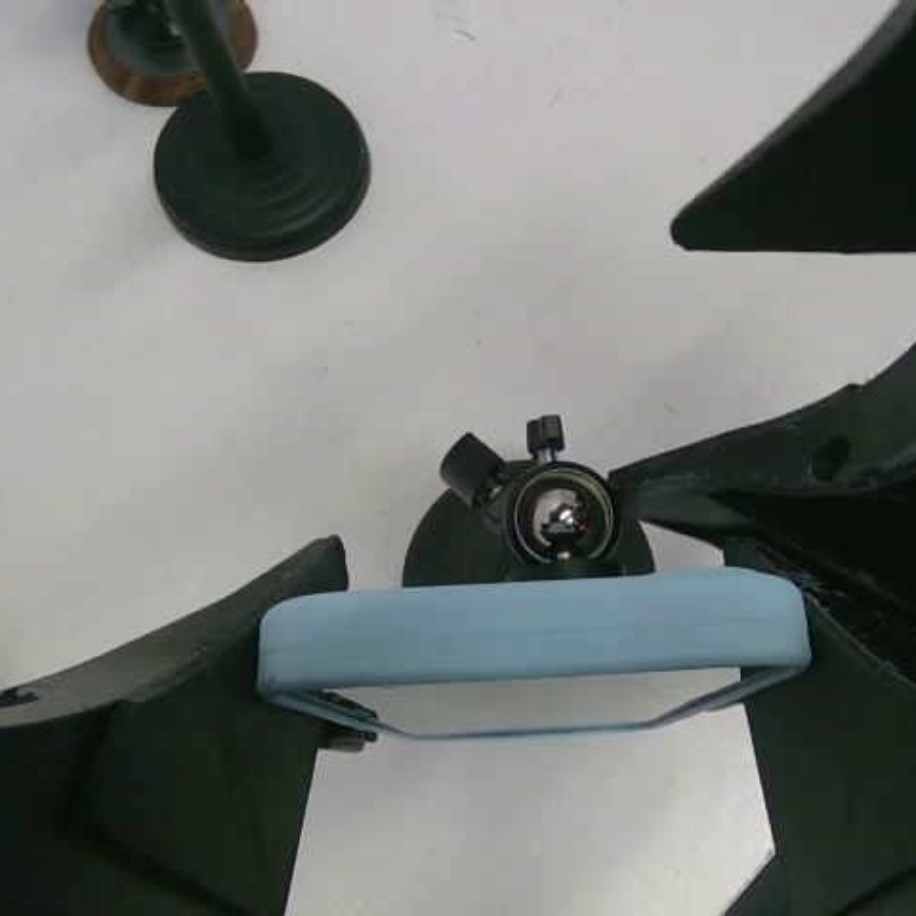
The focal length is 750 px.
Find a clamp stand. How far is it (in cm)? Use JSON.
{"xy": [264, 170], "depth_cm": 38.2}
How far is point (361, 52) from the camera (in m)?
0.427
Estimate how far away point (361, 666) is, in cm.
9.7
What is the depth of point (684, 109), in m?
0.424
